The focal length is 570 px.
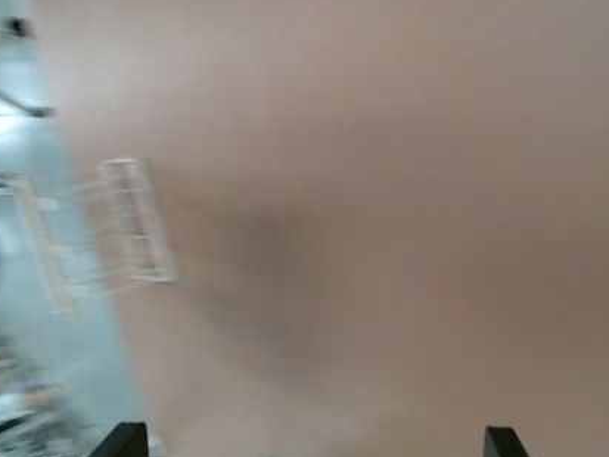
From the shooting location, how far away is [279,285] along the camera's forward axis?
31.69 inches

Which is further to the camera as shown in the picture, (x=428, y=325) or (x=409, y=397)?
(x=409, y=397)

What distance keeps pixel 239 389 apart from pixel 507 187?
2.233ft

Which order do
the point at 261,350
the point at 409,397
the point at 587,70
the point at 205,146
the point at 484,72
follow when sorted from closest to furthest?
the point at 587,70 → the point at 484,72 → the point at 409,397 → the point at 205,146 → the point at 261,350

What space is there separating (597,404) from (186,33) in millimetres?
671

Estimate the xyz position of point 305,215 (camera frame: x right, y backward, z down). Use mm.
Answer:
(3, -710, -15)

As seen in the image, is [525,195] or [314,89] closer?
[525,195]

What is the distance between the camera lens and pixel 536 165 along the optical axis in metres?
0.449

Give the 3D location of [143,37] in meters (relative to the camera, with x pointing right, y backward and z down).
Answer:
(-0.241, -0.887, -0.289)

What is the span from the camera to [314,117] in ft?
2.104

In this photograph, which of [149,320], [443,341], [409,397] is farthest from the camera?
[149,320]

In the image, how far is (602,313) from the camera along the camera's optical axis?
0.441m

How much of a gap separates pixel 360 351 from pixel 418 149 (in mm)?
287

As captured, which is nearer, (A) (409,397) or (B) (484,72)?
(B) (484,72)

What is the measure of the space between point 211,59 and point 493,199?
0.444 meters

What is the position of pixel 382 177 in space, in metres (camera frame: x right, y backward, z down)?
(0.082, -0.589, -0.053)

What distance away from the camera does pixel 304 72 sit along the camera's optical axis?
63.2 cm

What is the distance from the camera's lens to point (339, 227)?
26.29 inches

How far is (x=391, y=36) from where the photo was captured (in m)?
0.526

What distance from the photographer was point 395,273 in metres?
0.616

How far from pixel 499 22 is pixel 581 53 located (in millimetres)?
73

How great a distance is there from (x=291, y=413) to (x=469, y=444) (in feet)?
1.151

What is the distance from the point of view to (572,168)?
425mm
